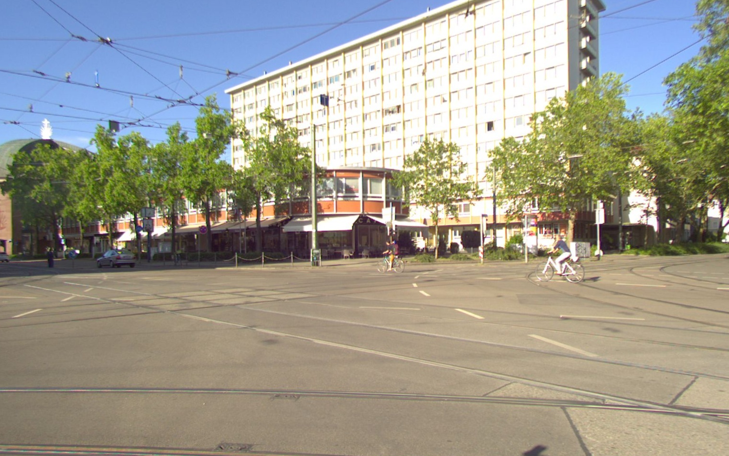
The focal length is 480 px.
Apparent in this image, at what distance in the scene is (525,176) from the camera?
47.3m

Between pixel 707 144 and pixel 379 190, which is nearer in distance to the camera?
pixel 707 144

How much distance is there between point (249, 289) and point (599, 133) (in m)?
42.7

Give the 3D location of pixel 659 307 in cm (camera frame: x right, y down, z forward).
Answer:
(502, 131, 797)

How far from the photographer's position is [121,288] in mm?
9846

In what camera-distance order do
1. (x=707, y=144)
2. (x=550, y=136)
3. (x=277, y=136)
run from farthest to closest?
(x=550, y=136) > (x=277, y=136) > (x=707, y=144)

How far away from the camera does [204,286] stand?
10737 millimetres

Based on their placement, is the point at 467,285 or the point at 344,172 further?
the point at 344,172

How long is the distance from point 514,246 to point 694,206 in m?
34.5

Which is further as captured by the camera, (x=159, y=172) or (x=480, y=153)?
(x=480, y=153)

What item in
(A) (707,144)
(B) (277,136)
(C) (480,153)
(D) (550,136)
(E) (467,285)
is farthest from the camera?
(C) (480,153)

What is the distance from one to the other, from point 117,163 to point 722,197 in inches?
3291

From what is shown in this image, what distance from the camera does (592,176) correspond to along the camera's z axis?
150 feet

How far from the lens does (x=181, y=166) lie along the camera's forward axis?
46398mm

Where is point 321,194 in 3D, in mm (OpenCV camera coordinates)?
(-3834, -2904, 42811)

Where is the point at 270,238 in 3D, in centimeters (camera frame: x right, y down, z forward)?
(-1157, 126, 5935)

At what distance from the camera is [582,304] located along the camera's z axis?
323 inches

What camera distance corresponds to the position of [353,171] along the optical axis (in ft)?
140

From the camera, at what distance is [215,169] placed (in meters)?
39.5

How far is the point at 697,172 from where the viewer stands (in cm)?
5642

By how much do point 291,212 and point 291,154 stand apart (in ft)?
19.0

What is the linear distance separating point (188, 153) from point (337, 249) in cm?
1691

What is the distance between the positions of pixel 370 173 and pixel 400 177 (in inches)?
199
